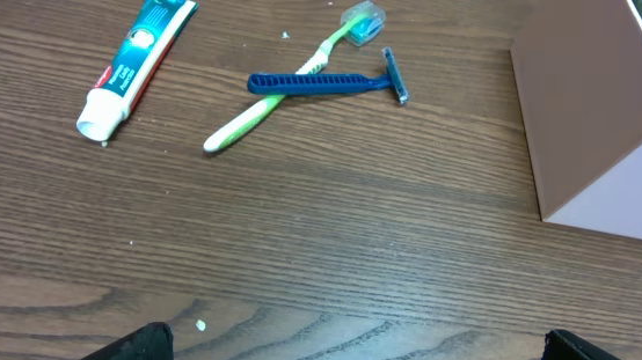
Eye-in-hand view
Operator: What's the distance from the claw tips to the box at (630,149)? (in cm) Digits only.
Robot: 17.3
